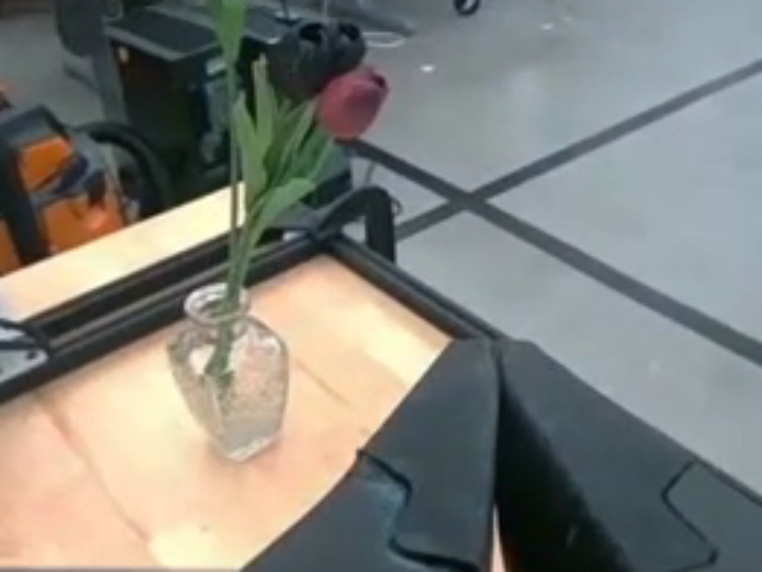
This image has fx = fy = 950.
In this image, is the vase @ 223,348 narrower than 5 centimetres?
A: No B: Yes
Answer: A
the vase @ 223,348 or the red tulip @ 354,97 nearer to camera
A: the vase B: the red tulip
Answer: B
how long is the vase @ 223,348 actually, not in the image
A: 8.0 centimetres B: 18.1 centimetres C: 12.1 centimetres D: 27.2 centimetres
Answer: C
